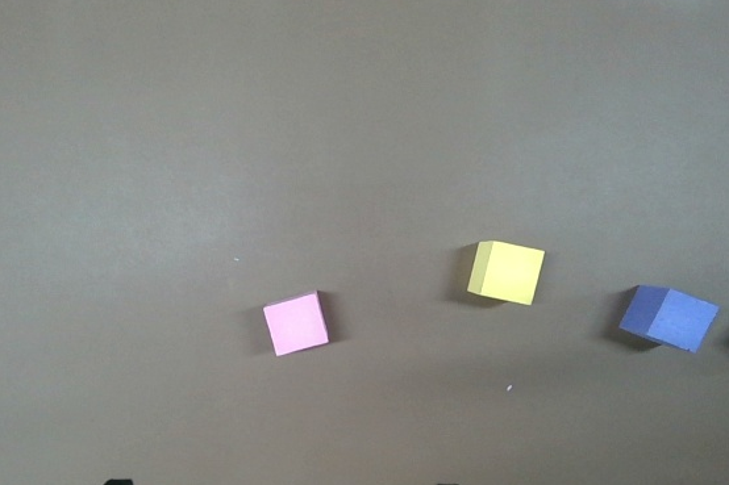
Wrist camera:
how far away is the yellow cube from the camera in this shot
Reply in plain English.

The photo places the yellow cube at a depth of 0.576 metres.

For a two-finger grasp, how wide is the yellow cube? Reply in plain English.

The width across the yellow cube works out to 0.077 metres.

